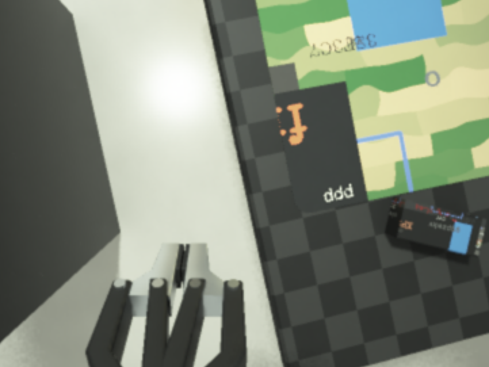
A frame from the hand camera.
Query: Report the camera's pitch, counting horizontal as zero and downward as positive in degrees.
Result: 82 degrees
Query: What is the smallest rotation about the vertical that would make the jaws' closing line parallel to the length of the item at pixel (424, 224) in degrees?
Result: 14 degrees
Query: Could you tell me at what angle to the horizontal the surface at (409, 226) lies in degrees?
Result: 0 degrees
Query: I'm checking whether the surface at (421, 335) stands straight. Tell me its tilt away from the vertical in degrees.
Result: 90 degrees
